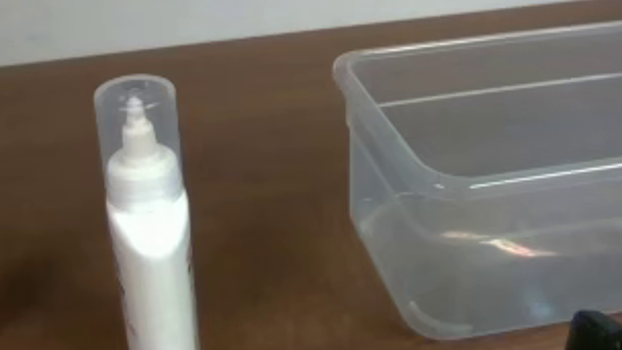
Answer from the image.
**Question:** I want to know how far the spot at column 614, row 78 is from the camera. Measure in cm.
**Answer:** 41.6 cm.

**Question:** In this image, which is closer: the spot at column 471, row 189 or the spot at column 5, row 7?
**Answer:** The spot at column 471, row 189.

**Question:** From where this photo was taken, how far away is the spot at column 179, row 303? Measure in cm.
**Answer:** 26.0 cm.

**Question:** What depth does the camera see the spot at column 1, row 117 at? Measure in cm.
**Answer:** 50.5 cm.

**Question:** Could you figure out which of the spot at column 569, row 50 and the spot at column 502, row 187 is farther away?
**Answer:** The spot at column 569, row 50.

